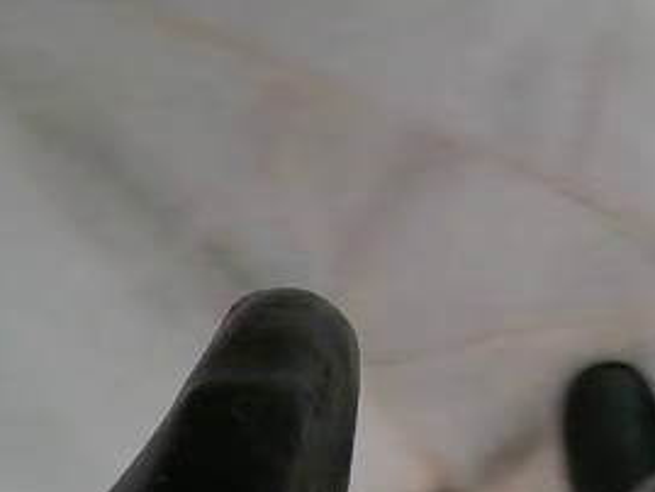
Operator: depth of the point at (500, 79)
[cm]
Robot: 65.1 centimeters
Operator: Distance between the point at (427, 429) and the point at (497, 237) please
[cm]
Robot: 13.4 centimeters
Operator: need distance the point at (500, 79) to the point at (308, 179)
[cm]
Robot: 14.3 centimeters
Operator: The point at (427, 213) and the point at (536, 454): distance in cm?
Robot: 17.4 centimeters
Operator: How far back from the lens is the point at (427, 429) in cm?
Robot: 64.4 centimeters
Operator: Checking: how far is the point at (427, 213) from my camera right now in cm?
Robot: 65.3 centimeters
Operator: I want to know how far the point at (497, 237) is from the camera. [cm]
Robot: 64.5 centimeters
